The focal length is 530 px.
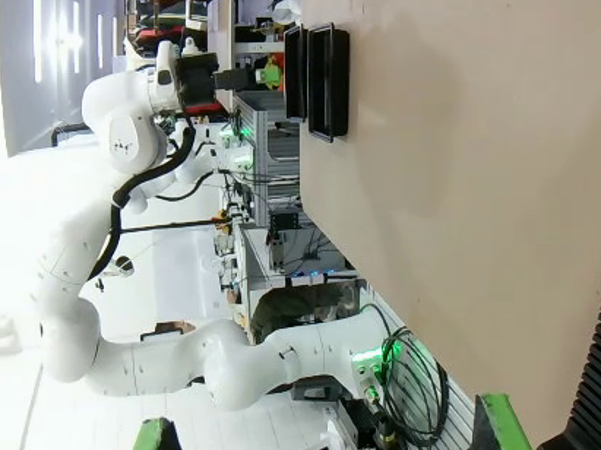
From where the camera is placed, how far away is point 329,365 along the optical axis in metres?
1.060

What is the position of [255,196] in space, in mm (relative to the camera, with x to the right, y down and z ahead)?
(-239, -151, 2781)

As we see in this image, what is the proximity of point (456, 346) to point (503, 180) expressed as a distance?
0.198m

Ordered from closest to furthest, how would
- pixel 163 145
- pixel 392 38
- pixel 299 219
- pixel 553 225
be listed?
pixel 553 225, pixel 392 38, pixel 163 145, pixel 299 219

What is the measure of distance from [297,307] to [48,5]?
3838mm

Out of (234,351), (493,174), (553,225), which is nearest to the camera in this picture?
(553,225)

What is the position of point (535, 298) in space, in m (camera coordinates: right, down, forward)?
(0.193, 0.058, 0.403)

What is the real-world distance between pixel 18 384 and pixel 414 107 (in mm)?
3927

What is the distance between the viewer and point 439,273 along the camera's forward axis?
57.1 centimetres

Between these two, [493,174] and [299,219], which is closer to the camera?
[493,174]

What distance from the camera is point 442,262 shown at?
55.9 centimetres

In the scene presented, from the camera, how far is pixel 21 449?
9.573ft

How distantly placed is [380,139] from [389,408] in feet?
1.982

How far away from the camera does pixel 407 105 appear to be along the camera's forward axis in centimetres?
61.2

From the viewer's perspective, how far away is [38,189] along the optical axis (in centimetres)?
372.2

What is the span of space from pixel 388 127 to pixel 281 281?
2.434 m

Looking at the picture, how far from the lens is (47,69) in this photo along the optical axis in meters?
4.484

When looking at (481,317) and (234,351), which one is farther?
(234,351)

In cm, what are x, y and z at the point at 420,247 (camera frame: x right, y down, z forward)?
(14.0, 2.6, 61.0)

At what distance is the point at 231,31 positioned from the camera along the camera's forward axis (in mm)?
2179

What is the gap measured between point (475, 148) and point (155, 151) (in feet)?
1.926

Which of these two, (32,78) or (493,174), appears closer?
(493,174)

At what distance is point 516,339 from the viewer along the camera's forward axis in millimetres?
431
